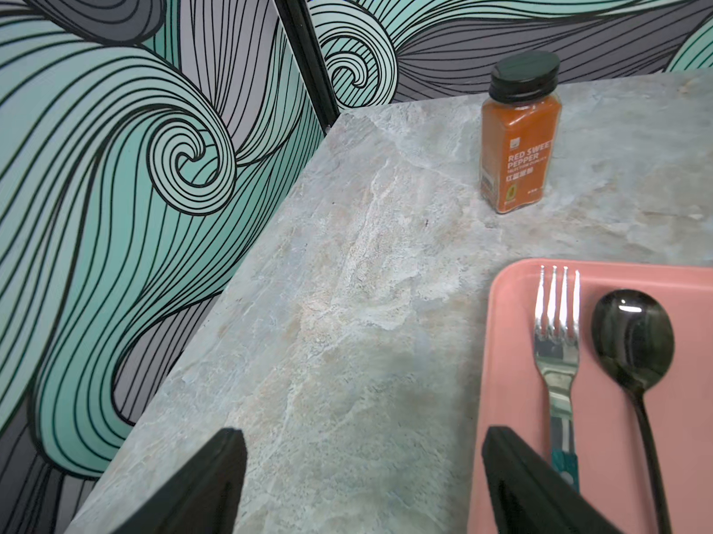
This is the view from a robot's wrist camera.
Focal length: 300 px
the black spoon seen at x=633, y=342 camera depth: 6.4 in
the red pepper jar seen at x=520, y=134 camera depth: 8.3 in
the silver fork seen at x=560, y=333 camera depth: 7.4 in
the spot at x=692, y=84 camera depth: 11.5 in
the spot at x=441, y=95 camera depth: 17.0 in
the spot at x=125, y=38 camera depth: 10.5 in
